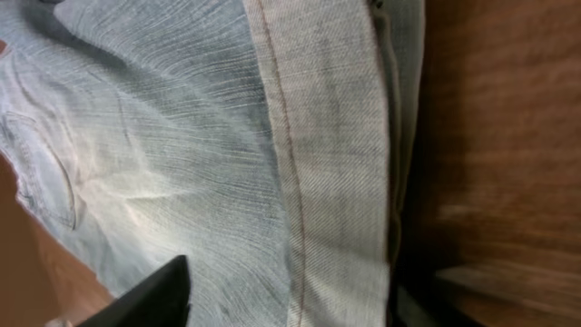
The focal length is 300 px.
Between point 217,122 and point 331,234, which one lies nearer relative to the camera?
point 331,234

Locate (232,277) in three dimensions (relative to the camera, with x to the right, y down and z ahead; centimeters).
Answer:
(-2.8, 5.8, 14.8)

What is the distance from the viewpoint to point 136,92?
0.526 ft

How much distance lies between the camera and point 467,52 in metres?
0.066

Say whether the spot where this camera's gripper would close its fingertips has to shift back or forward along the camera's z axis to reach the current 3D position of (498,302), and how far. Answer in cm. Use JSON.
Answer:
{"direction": "back", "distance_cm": 2.1}

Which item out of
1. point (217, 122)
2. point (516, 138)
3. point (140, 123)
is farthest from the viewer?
point (140, 123)

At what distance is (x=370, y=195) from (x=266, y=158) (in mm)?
46

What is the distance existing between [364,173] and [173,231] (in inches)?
5.30

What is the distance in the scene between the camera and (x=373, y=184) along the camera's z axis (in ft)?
0.264

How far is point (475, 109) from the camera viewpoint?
0.220 feet

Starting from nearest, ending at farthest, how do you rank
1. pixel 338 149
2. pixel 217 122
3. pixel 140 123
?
pixel 338 149, pixel 217 122, pixel 140 123

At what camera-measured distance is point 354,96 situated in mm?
78

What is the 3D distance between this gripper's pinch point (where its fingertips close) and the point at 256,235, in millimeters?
36

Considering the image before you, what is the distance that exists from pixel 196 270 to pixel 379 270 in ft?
0.388

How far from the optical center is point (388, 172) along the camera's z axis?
0.078 meters

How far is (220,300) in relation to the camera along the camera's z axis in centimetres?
16.0

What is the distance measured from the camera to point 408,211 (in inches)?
3.28

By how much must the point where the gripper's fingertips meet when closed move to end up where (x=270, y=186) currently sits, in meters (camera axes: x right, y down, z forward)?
(-0.006, -0.025, 0.020)

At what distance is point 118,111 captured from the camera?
7.25 inches

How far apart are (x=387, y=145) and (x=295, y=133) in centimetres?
2.9

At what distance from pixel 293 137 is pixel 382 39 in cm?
3.8

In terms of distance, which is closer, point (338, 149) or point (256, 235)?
point (338, 149)

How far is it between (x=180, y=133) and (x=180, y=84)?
2.6cm

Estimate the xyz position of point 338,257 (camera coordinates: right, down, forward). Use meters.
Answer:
(0.016, 0.030, 0.092)

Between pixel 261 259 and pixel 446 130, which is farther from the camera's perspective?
pixel 261 259

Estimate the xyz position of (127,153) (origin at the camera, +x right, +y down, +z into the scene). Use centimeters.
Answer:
(-10.4, -0.5, 19.0)

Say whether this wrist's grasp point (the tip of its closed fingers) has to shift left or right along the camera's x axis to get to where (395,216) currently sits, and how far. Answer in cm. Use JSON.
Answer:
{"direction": "right", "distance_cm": 3.0}
